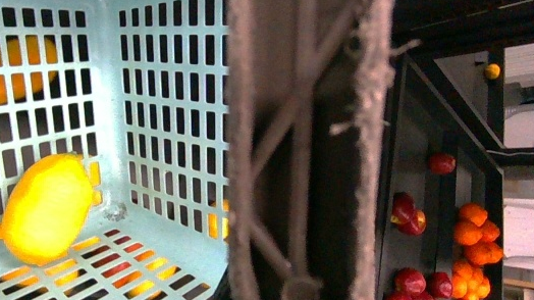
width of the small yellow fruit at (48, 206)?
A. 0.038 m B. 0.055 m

B

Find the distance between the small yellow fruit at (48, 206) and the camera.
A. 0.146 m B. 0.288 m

B

